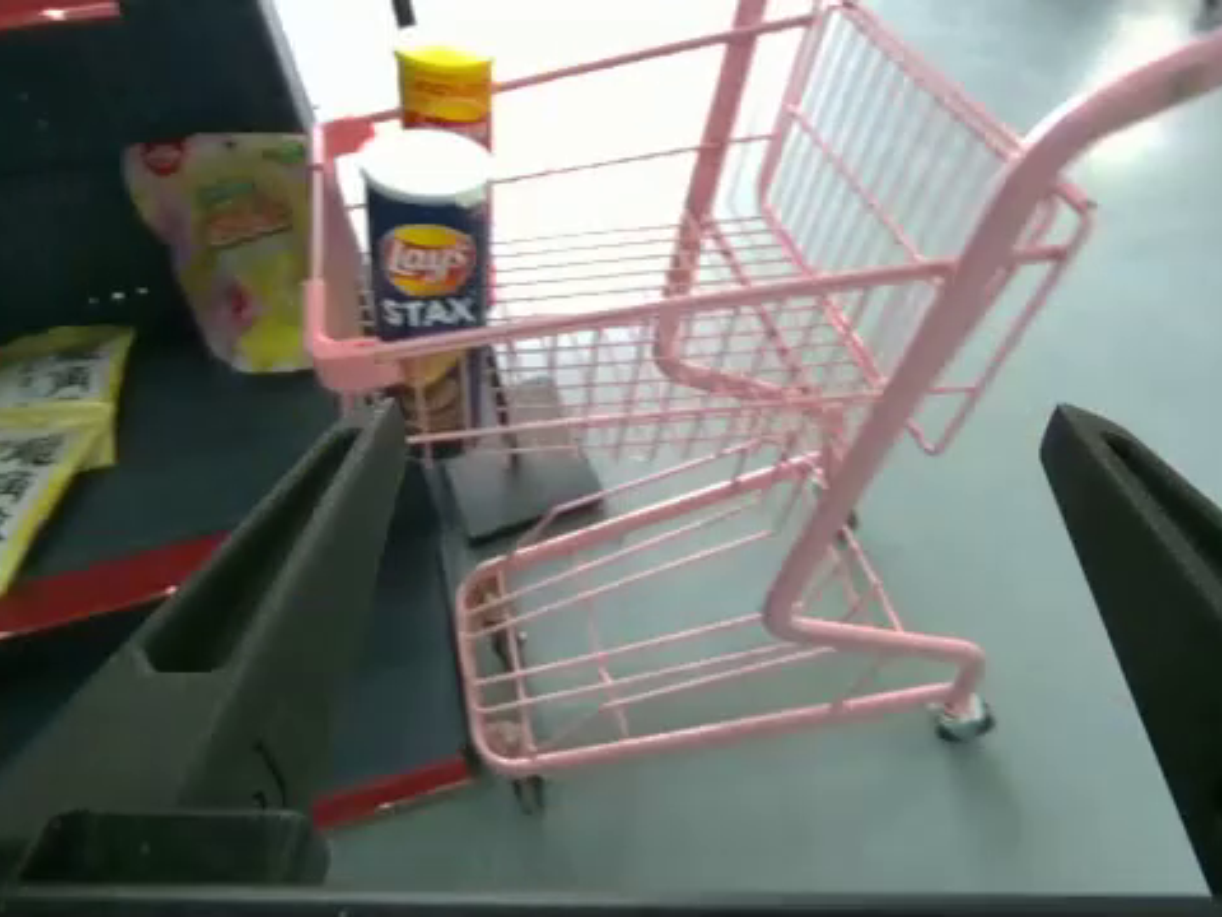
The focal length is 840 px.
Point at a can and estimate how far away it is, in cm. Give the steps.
Pixel: (441, 67)
Opposite edges: (400, 86), (490, 86)
Apparent size = 490 - 400 = 90 px
Real size ≈ 5.7 cm
Distance from the camera = focal length · real size / apparent size = 840 · 5.7 / 90 = 53.2 cm
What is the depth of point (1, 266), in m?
0.75
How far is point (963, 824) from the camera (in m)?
1.03
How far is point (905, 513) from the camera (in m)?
1.34
